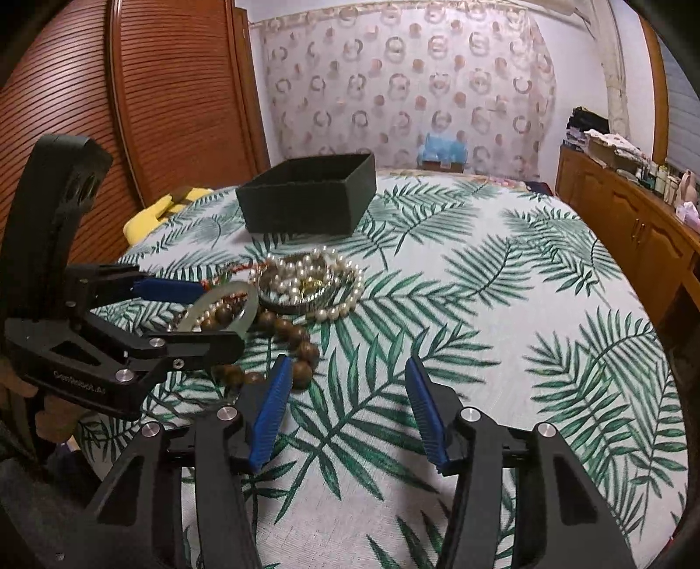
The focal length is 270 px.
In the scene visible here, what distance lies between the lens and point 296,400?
0.135 metres

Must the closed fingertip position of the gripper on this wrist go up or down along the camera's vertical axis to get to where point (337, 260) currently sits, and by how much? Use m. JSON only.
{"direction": "up", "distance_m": 0.063}

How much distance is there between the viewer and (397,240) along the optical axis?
24.7cm

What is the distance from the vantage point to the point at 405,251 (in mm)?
232

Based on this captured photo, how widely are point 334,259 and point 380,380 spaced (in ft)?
0.338

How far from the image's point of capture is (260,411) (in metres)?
0.079

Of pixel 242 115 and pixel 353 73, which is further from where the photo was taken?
pixel 353 73

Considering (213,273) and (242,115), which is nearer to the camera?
(213,273)

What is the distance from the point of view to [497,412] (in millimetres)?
114

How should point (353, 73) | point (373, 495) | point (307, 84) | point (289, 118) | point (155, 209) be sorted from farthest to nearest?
point (289, 118)
point (307, 84)
point (353, 73)
point (155, 209)
point (373, 495)

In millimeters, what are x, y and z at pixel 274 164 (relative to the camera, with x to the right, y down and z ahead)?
(-675, -1200, 2203)

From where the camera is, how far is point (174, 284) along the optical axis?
17.1 cm

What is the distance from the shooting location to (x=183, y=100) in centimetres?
73.0

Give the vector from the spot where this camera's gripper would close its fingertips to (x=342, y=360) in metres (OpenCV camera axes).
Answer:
(-0.004, 0.001, 0.024)

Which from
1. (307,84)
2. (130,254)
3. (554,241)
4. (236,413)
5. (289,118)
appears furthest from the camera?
(289,118)

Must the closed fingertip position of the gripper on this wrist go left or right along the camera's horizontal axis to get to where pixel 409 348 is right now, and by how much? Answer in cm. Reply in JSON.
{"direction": "right", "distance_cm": 3.5}

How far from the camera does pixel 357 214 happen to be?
0.269 meters

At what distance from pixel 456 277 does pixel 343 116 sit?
2148mm

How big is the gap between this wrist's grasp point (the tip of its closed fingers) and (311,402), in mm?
29

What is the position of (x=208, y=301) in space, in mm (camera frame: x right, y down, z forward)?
(-111, 5, 192)

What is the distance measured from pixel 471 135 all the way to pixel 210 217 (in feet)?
6.632

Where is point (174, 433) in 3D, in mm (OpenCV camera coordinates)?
(-56, 44, 65)

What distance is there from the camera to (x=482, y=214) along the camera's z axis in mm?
276

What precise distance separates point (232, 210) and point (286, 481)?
1.248ft

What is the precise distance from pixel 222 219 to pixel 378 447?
1.176 ft

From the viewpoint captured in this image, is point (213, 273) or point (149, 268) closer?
point (213, 273)

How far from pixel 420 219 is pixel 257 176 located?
0.198 meters
